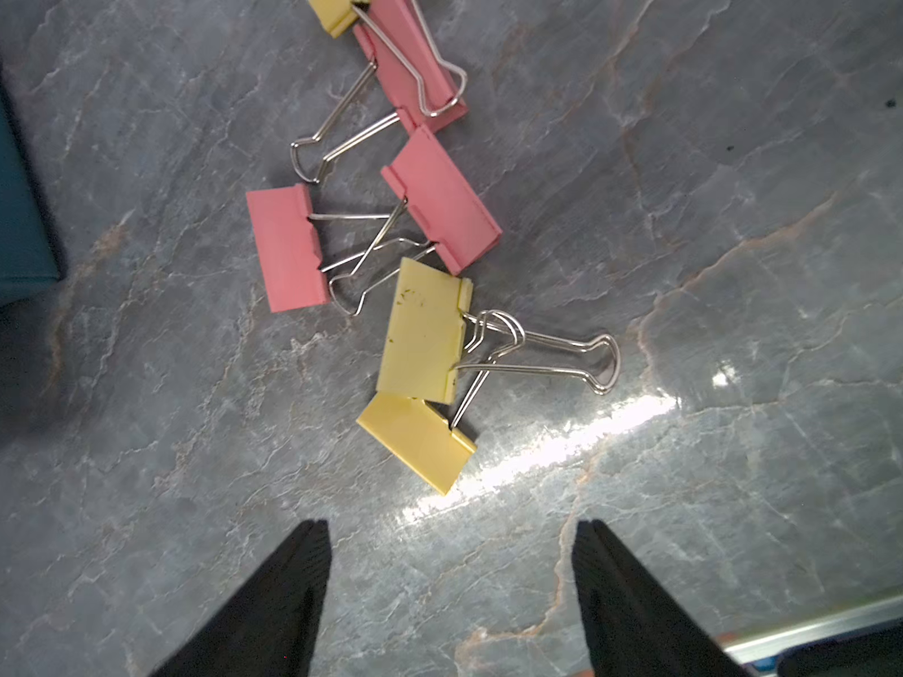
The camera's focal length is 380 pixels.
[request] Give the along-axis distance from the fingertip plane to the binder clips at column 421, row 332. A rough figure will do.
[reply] 7 cm
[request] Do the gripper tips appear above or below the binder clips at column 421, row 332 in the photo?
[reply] below
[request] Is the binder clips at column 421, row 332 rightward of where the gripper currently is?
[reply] no
